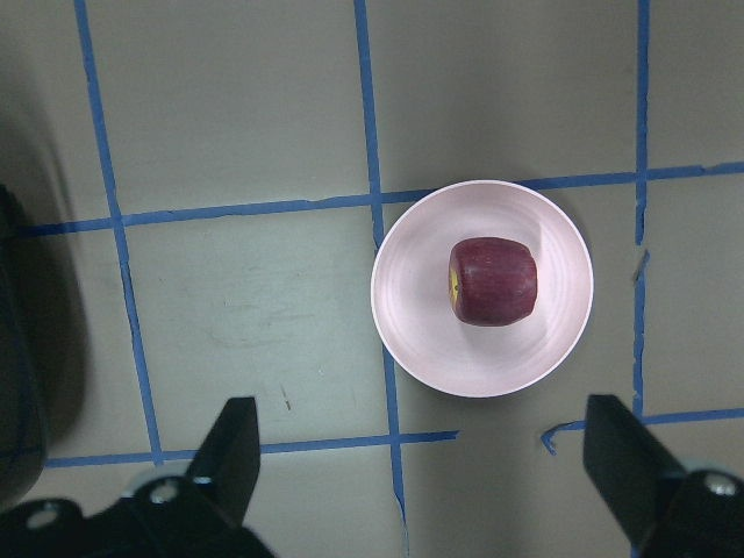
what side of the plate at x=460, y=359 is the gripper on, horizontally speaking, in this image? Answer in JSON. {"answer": "left"}
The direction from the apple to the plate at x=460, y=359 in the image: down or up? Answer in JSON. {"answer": "down"}
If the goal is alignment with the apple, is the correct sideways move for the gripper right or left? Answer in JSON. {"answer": "right"}
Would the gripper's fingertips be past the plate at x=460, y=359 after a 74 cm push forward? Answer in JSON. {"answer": true}
